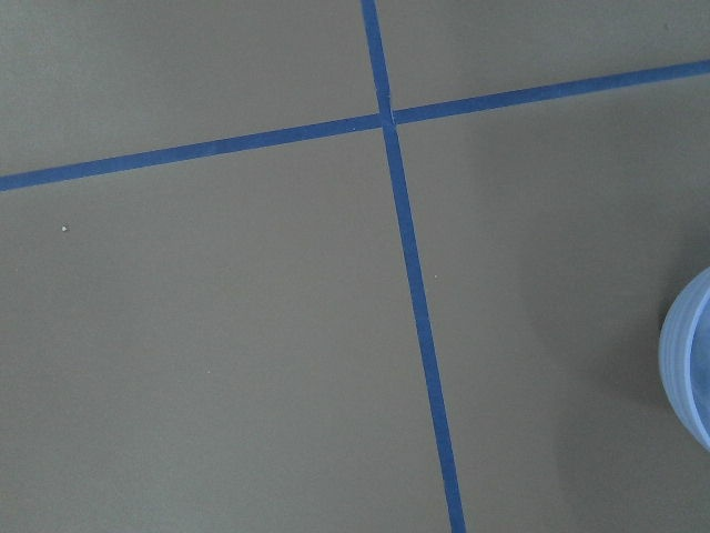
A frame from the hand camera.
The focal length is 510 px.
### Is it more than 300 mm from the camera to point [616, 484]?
yes

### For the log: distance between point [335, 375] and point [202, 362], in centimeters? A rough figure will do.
9 cm

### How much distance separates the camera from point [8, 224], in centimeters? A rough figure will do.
Its depth is about 36 cm.

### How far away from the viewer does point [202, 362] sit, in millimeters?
I'd say 357 mm.

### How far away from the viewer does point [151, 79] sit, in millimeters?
Somewhere near 357 mm.

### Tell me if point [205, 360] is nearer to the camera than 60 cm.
yes

